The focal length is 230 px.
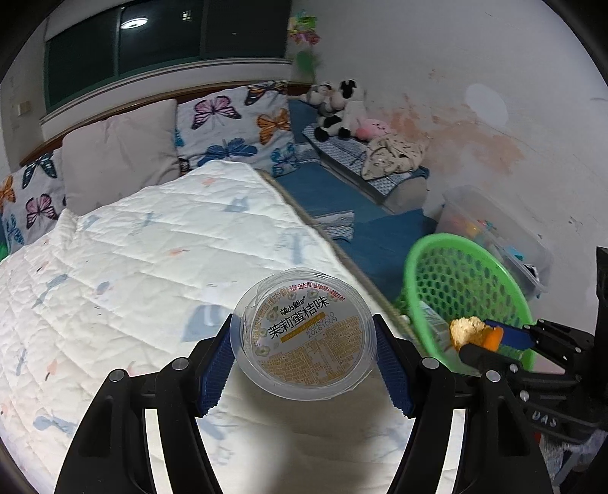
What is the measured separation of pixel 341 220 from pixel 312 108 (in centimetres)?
75.2

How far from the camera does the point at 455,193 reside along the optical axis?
0.66 metres

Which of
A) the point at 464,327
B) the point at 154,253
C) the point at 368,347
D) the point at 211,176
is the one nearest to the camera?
the point at 368,347

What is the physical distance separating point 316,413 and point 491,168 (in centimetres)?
96.4

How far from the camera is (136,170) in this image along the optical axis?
2.348 feet

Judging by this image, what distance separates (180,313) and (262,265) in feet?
0.34

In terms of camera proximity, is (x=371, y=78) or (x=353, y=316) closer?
(x=353, y=316)

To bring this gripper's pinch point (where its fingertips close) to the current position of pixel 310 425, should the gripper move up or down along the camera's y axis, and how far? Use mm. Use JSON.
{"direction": "down", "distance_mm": 94}

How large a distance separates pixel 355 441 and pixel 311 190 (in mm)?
972

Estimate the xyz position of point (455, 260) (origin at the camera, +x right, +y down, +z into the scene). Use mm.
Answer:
(267, 3, 351)

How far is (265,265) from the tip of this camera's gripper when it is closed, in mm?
141

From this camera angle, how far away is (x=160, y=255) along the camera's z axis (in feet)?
0.84

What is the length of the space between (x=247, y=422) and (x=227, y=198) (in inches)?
12.26

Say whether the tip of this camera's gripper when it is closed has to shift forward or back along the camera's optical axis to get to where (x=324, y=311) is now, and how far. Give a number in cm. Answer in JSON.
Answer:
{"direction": "back", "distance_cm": 1.9}

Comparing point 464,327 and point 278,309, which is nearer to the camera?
point 278,309

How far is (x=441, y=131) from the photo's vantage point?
75.6 centimetres

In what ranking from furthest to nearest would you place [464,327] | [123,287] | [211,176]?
1. [211,176]
2. [123,287]
3. [464,327]

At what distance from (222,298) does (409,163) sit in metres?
0.88

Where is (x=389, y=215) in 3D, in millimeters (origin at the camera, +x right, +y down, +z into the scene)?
(354, -177, 909)

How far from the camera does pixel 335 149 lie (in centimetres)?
106.5

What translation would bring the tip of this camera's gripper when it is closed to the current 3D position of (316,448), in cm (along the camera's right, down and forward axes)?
(1.0, 11.0, 0.4)

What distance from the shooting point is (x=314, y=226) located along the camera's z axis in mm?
339

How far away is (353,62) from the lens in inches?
37.60

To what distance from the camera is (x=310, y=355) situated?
102 mm

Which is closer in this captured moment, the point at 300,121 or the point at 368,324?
the point at 368,324

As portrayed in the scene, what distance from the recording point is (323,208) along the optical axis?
2.977 feet

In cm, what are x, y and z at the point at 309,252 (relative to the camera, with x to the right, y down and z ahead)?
(0.7, -0.7, 28.0)
